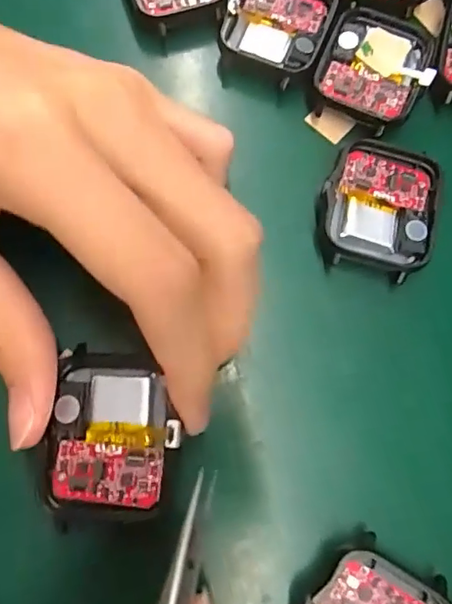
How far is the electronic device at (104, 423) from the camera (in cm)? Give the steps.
Opposite edges: (110, 353), (110, 521)
Real size ~ 4.6 cm
Size in pixels = 521 - 353 = 168 px
Focal length ~ 520 px
Depth = focal length * real size / size in pixels = 520 * 4.6 / 168 = 14.2 cm
